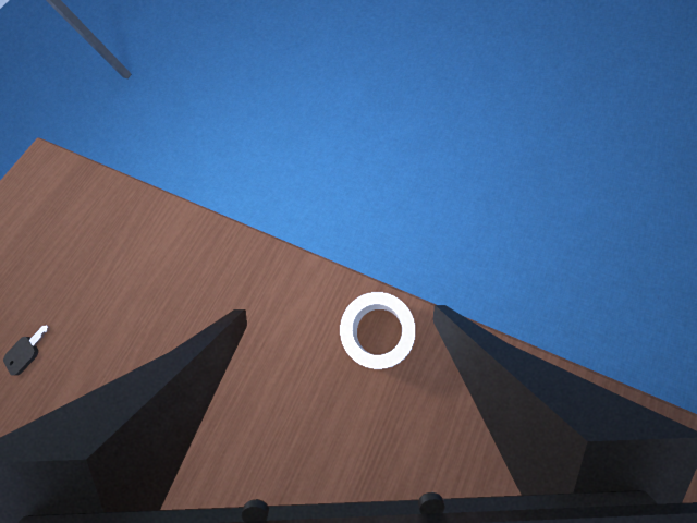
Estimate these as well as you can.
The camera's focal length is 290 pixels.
Distance from the key located at x=23, y=352 to point x=254, y=8? In cm, please.
Answer: About 253.2 cm
Point x=345, y=319 — depth? In cm, please.
Answer: About 18.9 cm
From this vantage point, how far off is point x=363, y=239? In cm, please.
Answer: About 124.0 cm
what is distance of the key located at x=23, y=352 to the camera
In cm, please.
Answer: About 25.1 cm
